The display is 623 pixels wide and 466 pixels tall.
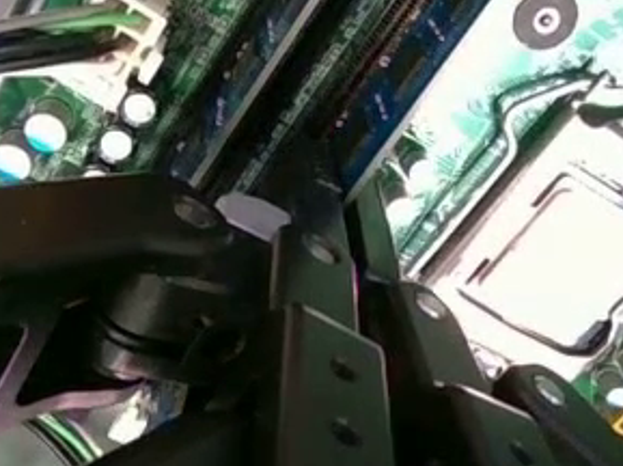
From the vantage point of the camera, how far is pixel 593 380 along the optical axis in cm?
20.2

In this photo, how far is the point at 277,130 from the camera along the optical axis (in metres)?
0.16

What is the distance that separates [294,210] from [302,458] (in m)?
0.06

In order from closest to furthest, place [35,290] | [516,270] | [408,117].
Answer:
[35,290] → [408,117] → [516,270]

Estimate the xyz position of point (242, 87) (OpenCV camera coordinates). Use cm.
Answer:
(-1.2, -2.4, 14.4)

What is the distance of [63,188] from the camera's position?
0.10m

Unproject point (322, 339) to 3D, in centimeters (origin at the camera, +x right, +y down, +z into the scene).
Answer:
(0.1, 1.2, 9.7)

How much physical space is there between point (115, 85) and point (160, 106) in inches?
0.78

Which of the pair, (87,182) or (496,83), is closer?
(87,182)

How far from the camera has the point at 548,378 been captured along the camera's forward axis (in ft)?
0.41

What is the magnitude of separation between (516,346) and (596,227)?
3.2 centimetres

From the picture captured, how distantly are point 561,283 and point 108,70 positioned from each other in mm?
106

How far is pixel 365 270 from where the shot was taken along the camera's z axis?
5.31 inches

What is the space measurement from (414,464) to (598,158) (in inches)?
3.66

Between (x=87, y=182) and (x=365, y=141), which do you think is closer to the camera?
(x=87, y=182)

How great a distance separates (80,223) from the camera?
3.90 inches

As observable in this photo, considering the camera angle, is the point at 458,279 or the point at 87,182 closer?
the point at 87,182

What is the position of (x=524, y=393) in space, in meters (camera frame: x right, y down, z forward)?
(0.029, 0.022, 0.118)

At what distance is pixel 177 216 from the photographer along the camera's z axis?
0.11 metres

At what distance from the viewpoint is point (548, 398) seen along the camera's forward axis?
119 mm

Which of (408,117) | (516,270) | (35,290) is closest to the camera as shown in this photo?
(35,290)

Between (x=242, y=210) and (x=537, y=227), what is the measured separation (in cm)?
7.7

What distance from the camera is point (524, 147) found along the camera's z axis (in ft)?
0.57
